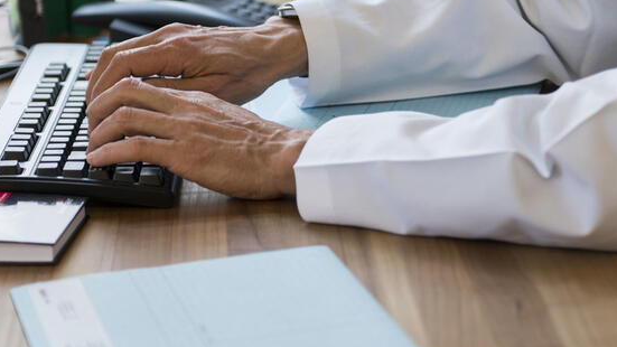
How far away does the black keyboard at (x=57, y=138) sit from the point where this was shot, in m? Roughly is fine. Around 1.33 m
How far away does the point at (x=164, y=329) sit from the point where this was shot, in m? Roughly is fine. Around 1.10 m
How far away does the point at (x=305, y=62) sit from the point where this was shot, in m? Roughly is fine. Around 1.48 m
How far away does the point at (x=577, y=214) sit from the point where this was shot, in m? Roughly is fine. Around 1.19 m
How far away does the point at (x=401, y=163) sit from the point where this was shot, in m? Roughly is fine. Around 1.23 m
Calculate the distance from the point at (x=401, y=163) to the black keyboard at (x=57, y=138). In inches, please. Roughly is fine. Around 13 in
